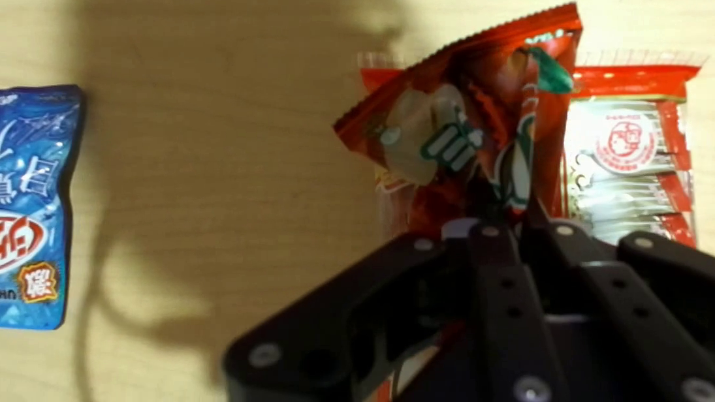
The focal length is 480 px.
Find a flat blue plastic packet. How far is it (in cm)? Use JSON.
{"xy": [31, 205], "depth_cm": 23.2}
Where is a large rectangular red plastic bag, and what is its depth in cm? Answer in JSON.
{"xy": [625, 183], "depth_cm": 19.7}
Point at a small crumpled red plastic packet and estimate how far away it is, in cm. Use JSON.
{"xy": [463, 115], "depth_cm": 15.2}
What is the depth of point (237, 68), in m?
0.242
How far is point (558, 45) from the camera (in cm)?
15.0
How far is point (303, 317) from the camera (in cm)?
9.5
